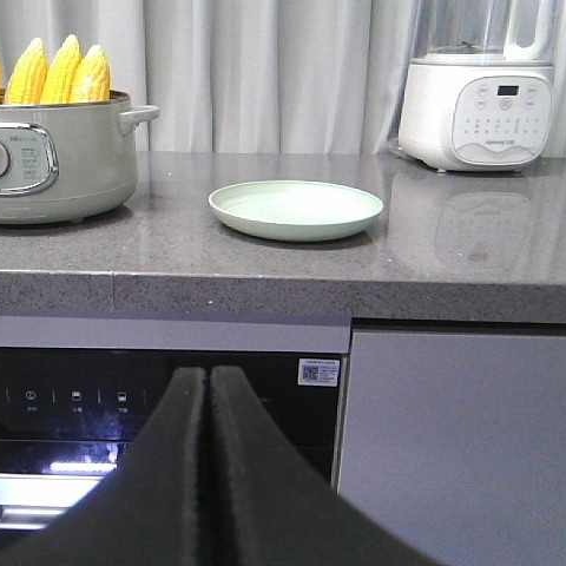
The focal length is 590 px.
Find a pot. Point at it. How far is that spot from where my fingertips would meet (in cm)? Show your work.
Where the fingertips would meet: pixel (208, 412), depth ≈ 12.0 cm
Pot: pixel (25, 164), depth ≈ 60.3 cm
Forward = object depth - fingertip depth = 60.3 - 12.0 = 48.3 cm
Right of the fingertips ≈ -18.7 cm
Down from the fingertips ≈ -13.4 cm
Distance = √(forward² + right² + down²) = √(48.3² + (-18.7)² + (-13.4)²) = 53.5 cm
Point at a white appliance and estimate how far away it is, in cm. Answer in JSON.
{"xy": [478, 93], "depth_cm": 87.6}
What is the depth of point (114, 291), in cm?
54.6
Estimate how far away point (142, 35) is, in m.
1.060
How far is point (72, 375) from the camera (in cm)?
59.9
